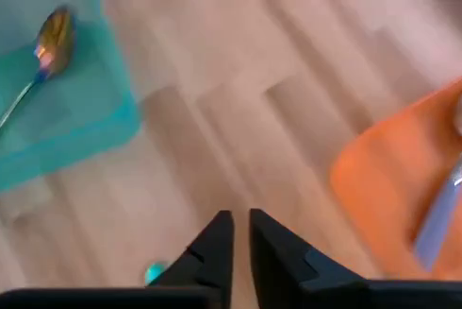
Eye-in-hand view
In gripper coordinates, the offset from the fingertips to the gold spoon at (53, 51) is 0.130 m left, 0.059 m up and 0.149 m forward.
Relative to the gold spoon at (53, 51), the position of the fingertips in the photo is lower.
